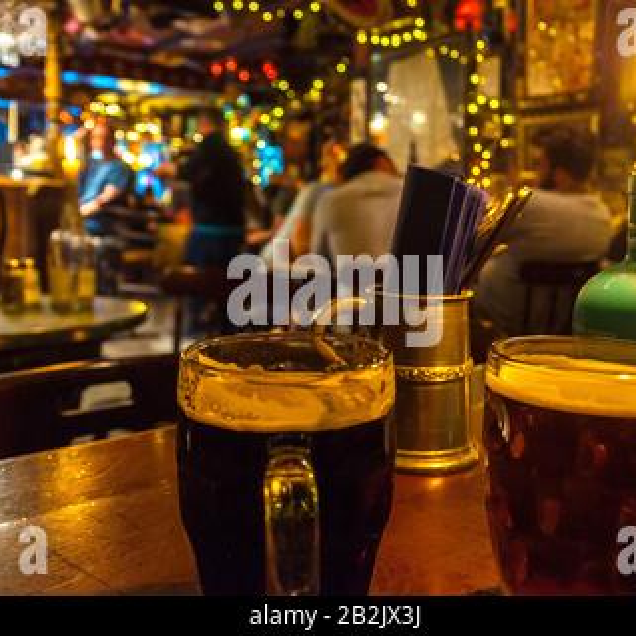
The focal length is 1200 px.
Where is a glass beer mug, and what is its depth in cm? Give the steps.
Position in the image: (286, 461)
Endpoints: (282, 595), (290, 333)
Span in pixels = sqrt((290 - 282)^2 + (595 - 333)^2) = 262 px
Real span ≈ 12.3 cm
Distance = focal length * real span / span in pixels = 1200 * 12.3 / 262 = 56.3 cm
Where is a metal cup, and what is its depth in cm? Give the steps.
Position in the image: (433, 387)
Endpoints: (429, 298), (435, 471)
Span in pixels = sqrt((435 - 429)^2 + (471 - 298)^2) = 173 px
Real span ≈ 11.5 cm
Distance = focal length * real span / span in pixels = 1200 * 11.5 / 173 = 79.8 cm
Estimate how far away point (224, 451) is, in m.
0.562
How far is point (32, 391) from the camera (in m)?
1.020
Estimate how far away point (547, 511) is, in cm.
56.8
